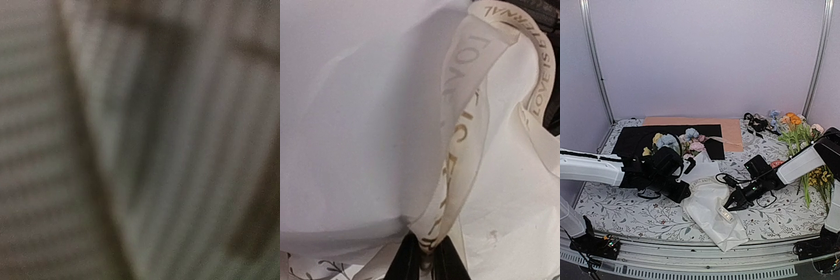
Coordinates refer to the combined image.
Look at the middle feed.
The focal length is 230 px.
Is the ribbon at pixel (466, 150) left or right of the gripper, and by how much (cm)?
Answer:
right by 1.5 centimeters
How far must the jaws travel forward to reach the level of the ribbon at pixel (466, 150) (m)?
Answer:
0.015 meters
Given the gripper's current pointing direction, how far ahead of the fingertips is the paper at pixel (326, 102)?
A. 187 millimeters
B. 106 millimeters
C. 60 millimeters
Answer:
C
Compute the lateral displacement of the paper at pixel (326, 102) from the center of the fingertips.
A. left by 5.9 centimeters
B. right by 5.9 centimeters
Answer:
A
